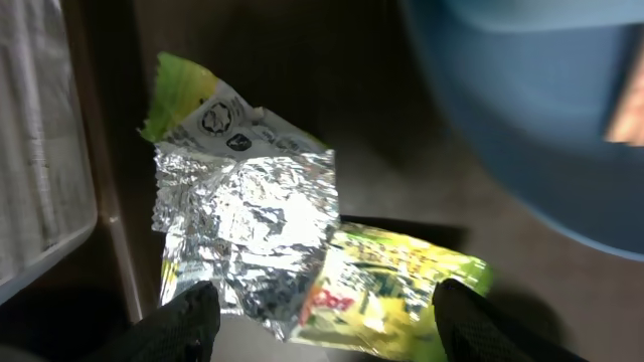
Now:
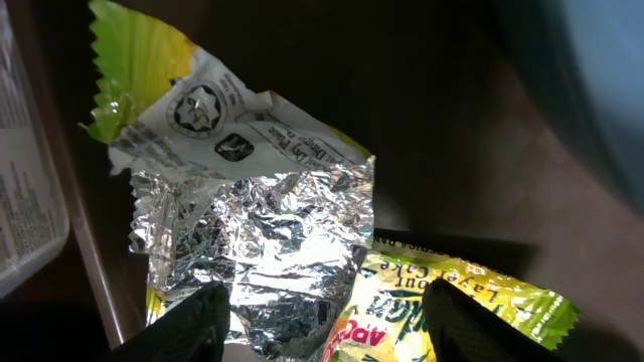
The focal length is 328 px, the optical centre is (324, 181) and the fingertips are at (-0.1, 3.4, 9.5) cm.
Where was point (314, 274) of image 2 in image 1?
[295, 253]
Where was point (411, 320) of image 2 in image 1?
[373, 288]
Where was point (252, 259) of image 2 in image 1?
[244, 241]
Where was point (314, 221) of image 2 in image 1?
[293, 205]
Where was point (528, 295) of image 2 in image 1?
[460, 262]
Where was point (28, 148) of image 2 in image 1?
[75, 152]
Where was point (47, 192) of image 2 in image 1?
[85, 188]
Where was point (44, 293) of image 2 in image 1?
[73, 274]
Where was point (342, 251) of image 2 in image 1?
[317, 234]
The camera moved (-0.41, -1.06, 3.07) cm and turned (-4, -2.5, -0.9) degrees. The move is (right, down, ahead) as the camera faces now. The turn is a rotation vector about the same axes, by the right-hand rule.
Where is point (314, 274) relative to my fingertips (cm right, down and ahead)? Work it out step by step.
Match in image 1: (295, 253)
Lens distortion: small
Without the rotation = (295, 253) rotated by (4, 2.5, 0.9) degrees = (309, 229)
Disparity in y = 229 - 274 = -45 px
Pixels from centre = 229 - 181 = 48 px
Depth = (focal length * move down - pixels from centre * move ahead) / disparity = (328 * (-1.06) - 48 * 3.07) / (-45) = (-347.68 - 147.36) / (-45) = -495.04 / (-45) = 11.0 cm
Right of the camera = (x - centre x) * depth / focal length = (314 - 324) * 11.0 / 328 = -0.3 cm
Down from the camera = (y - centre y) * depth / focal length = (274 - 181) * 11.0 / 328 = 3.1 cm
Offset = (right, down, depth) - fingertips = (-0.3, 3.1, 11.0) - (-0.1, 3.4, 9.5) = (-0.2, -0.3, 1.5) cm
Between the fingers? maybe
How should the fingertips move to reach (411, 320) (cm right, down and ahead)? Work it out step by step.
Match in image 1: (373, 288)
Lens distortion: small
Without the rotation = (373, 288) rotated by (4, 2.5, 0.9) degrees = (385, 265)
Disparity in y = 265 - 320 = -55 px
Pixels from centre = 265 - 181 = 84 px
Depth = (focal length * move down - pixels from centre * move ahead) / disparity = (328 * (-1.06) - 84 * 3.07) / (-55) = (-347.68 - 257.88) / (-55) = -605.56 / (-55) = 11.0 cm
Right of the camera = (x - centre x) * depth / focal length = (411 - 324) * 11.0 / 328 = 2.9 cm
Down from the camera = (y - centre y) * depth / focal length = (320 - 181) * 11.0 / 328 = 4.7 cm
Offset = (right, down, depth) - fingertips = (2.9, 4.7, 11.0) - (-0.1, 3.4, 9.5) = (3.0, 1.3, 1.5) cm
Between the fingers? no
